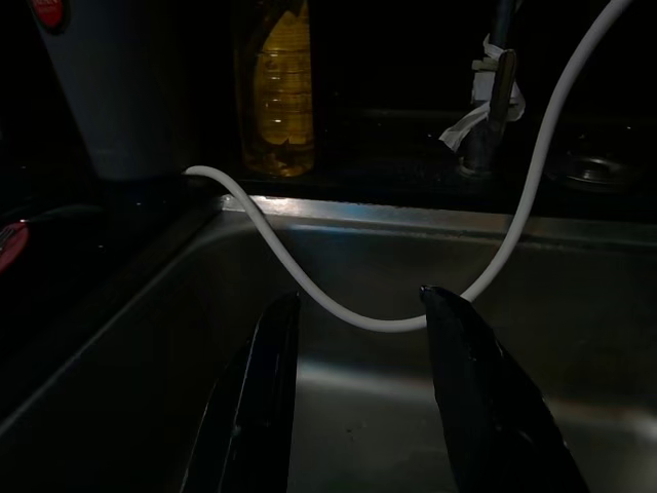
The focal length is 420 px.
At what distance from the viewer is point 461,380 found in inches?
3.15

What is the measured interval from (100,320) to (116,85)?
20.7cm

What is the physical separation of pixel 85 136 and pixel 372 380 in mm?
371

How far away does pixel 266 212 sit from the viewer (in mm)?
401

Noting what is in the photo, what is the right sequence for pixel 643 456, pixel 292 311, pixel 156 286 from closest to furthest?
pixel 292 311
pixel 156 286
pixel 643 456

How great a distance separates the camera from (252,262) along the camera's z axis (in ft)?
1.275

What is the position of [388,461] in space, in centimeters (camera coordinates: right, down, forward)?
(5.7, 20.5, 37.8)

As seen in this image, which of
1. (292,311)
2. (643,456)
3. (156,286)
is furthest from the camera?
(643,456)

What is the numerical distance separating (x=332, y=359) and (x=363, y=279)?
104 mm

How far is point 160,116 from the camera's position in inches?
15.10

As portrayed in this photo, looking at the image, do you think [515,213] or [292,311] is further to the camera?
[515,213]

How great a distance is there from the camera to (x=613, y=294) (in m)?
0.354

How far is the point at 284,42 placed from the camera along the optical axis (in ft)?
1.237

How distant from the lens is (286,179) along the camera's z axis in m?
0.413

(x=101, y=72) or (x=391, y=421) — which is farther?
(x=391, y=421)

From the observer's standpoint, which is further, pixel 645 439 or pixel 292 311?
pixel 645 439

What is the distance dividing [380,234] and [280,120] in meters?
0.151

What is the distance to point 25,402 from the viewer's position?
221 mm

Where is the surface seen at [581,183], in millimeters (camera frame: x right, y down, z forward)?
(226, -49, 365)

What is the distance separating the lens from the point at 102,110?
0.367m

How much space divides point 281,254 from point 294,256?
0.024 meters

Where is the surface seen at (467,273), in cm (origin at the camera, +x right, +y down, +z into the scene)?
(12.8, 3.2, 37.6)

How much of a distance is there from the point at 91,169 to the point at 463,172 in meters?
0.383
